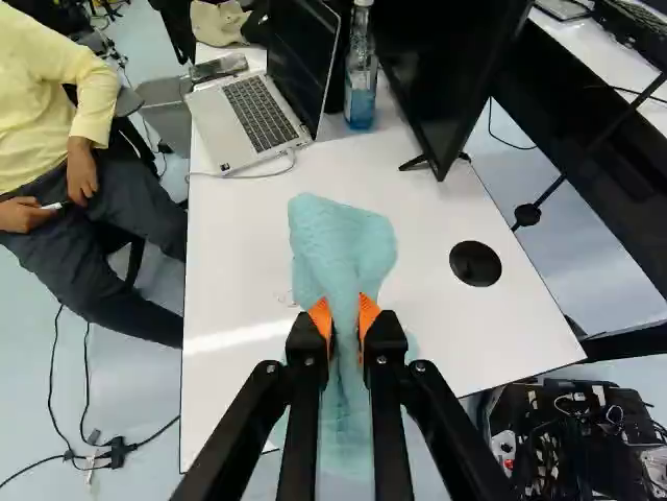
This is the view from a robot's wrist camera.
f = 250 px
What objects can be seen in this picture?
Laptop, cloth, bottle, monitor, table, cables, seated person, gripper
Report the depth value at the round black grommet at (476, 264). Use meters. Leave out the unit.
0.435
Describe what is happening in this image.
A black gripper with orange tips pinches a light teal cloth at a white table, while a person in a yellow top sits nearby.
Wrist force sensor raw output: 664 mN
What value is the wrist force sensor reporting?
664 mN
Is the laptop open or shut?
Open
